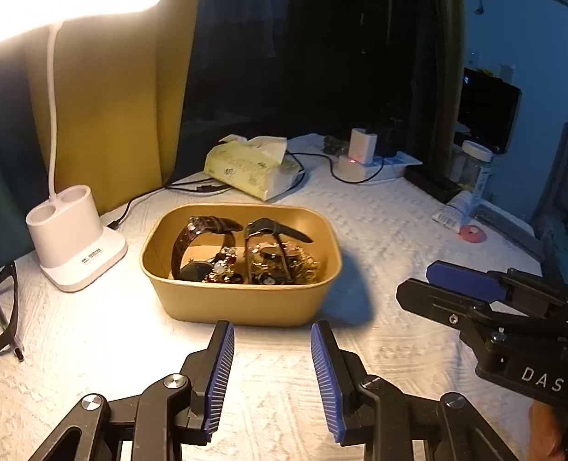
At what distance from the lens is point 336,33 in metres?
0.730

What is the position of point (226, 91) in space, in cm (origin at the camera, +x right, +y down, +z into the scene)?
(-10.5, -26.4, 48.5)

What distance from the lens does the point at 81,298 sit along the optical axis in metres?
0.226

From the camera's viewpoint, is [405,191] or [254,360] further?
[405,191]

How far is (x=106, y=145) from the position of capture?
1.014ft

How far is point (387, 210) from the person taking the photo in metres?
0.413

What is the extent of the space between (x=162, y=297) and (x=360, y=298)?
182mm

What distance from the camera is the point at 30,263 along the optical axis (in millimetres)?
252

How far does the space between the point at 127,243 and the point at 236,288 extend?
0.197 meters

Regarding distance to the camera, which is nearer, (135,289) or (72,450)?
(72,450)

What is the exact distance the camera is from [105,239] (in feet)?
0.954

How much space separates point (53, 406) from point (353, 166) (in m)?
0.533

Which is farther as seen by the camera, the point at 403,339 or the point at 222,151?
the point at 222,151

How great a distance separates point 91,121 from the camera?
275 mm

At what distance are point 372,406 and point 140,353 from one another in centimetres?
19.3

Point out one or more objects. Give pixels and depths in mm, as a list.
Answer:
- black-strap watch (276, 229): 223 mm
- lit white desk lamp (77, 238): 259 mm
- tan tray (243, 307): 209 mm
- brown-strap watch (182, 247): 223 mm
- tissue pack (250, 169): 382 mm

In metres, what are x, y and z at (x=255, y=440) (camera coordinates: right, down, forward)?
(-0.017, 0.136, 0.148)

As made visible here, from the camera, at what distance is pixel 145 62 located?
280 mm
